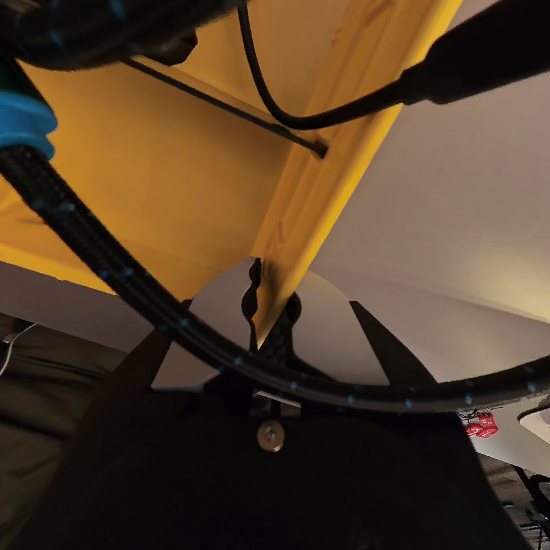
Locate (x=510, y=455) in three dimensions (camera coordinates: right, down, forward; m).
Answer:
(0.496, 0.381, 0.487)

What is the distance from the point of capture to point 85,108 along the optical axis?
0.146 meters

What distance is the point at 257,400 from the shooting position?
551mm

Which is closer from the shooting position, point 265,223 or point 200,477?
point 200,477

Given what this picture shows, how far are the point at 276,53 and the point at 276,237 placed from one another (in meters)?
0.103

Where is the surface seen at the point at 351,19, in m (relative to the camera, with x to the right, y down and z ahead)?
(0.036, -0.118, 0.107)

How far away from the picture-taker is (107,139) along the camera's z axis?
15.8cm

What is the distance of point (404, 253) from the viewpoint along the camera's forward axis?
0.652ft

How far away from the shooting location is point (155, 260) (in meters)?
0.198

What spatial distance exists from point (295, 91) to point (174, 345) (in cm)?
15.5

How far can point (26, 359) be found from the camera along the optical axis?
0.330m

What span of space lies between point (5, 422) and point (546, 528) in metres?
2.944

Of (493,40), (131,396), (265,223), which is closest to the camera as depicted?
(493,40)

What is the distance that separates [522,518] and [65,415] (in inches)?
202.31

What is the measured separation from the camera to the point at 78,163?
0.551 feet

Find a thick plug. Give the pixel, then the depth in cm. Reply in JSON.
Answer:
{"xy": [476, 59], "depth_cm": 4.2}

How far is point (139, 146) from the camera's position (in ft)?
0.524

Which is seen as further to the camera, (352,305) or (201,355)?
(352,305)

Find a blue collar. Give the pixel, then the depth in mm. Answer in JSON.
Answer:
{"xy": [23, 125], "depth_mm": 44}

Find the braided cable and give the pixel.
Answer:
(89,241)
